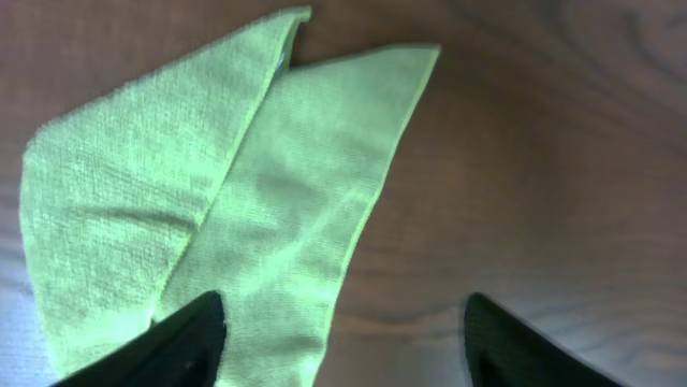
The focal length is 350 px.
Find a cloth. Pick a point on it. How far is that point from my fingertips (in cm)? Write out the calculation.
Where the fingertips would meet: pixel (339, 320), depth ≈ 9.5 cm
Cloth: pixel (204, 181), depth ≈ 20.2 cm
Forward = object depth - fingertip depth = 20.2 - 9.5 = 10.7 cm
Right of the fingertips ≈ -7.9 cm
Down from the fingertips ≈ -4.1 cm
Distance = √(forward² + right² + down²) = √(10.7² + (-7.9)² + (-4.1)²) = 13.9 cm
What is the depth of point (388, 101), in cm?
22.6
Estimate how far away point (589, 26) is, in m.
0.264
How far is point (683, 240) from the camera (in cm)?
31.6
